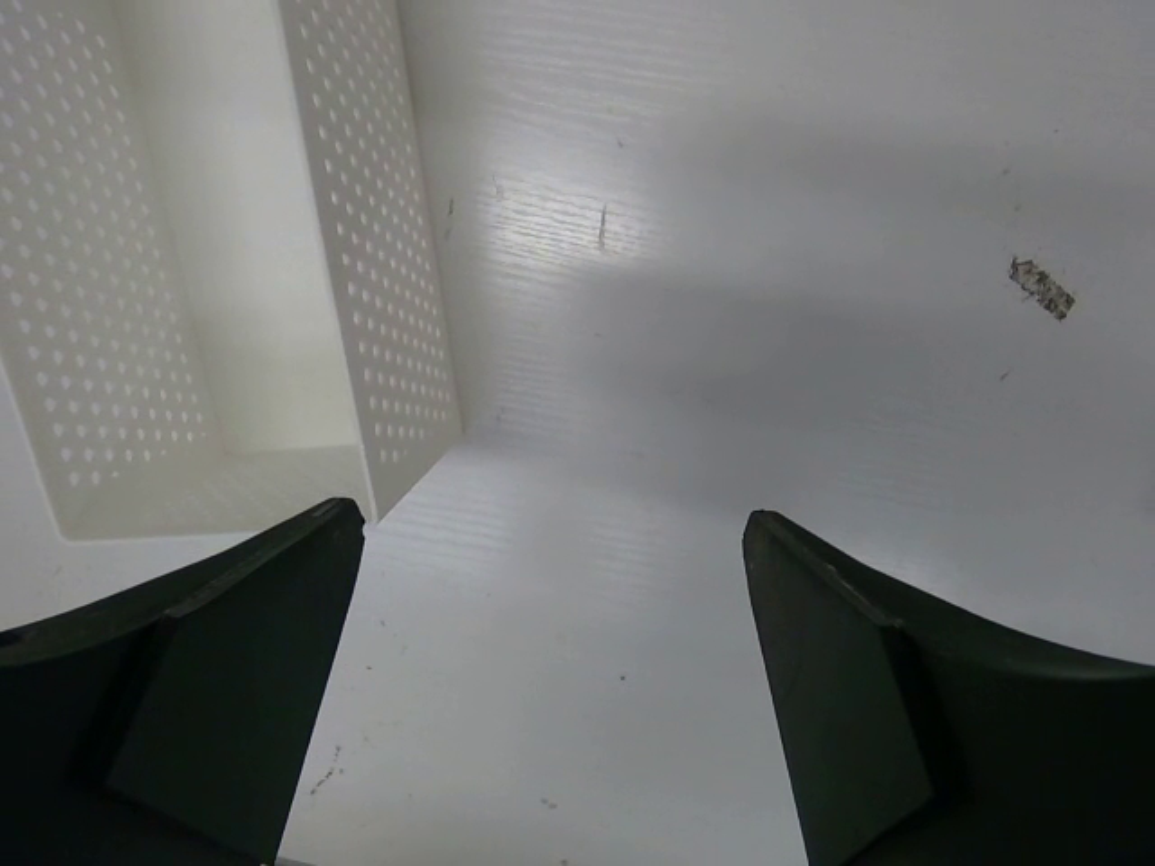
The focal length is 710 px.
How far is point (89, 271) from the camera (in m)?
0.265
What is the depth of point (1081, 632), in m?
0.314
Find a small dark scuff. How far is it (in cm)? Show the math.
Position in the image: (1040, 287)
Edge pixels: (1013, 263), (1068, 312)
Size in the image = √((1068 - 1013)² + (312 - 263)²) = 74 px
Actual size ≈ 3.0 cm
Distance = focal length × actual size / size in the image = 710 × 3.0 / 74 = 28.8 cm
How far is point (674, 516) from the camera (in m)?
0.321
